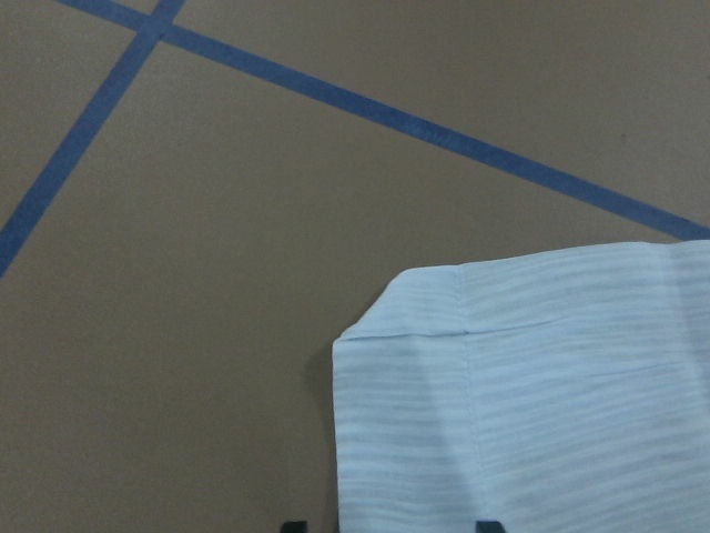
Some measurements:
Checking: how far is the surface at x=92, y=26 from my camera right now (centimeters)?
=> Roughly 22.0 cm from the viewpoint.
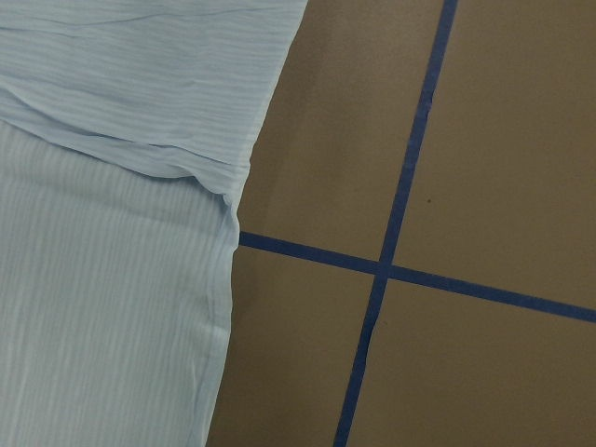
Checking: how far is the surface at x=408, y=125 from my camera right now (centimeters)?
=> Roughly 30.9 cm from the viewpoint.
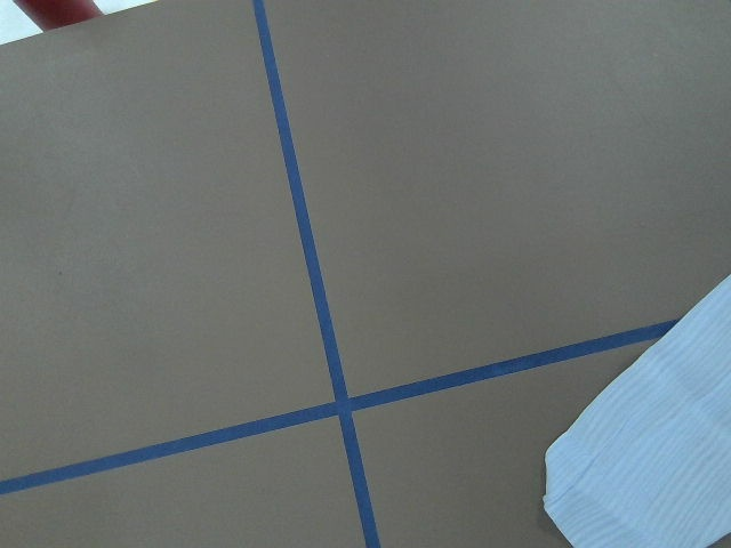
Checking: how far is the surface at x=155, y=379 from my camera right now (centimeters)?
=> Roughly 41.7 cm from the viewpoint.
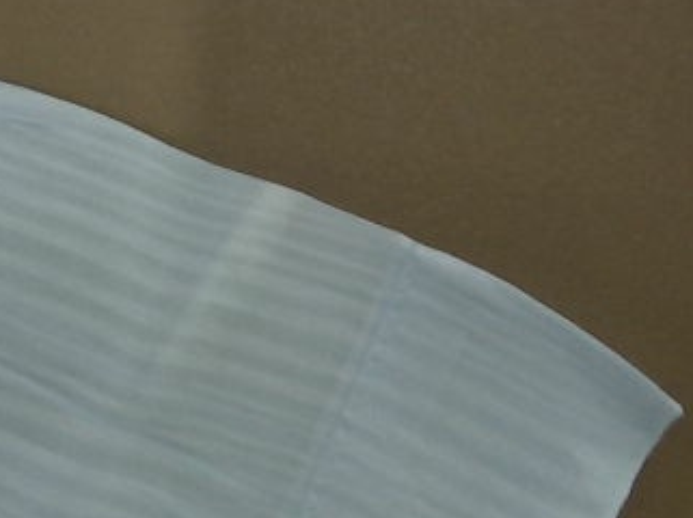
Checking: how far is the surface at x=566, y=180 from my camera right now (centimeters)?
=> Roughly 17.0 cm from the viewpoint.
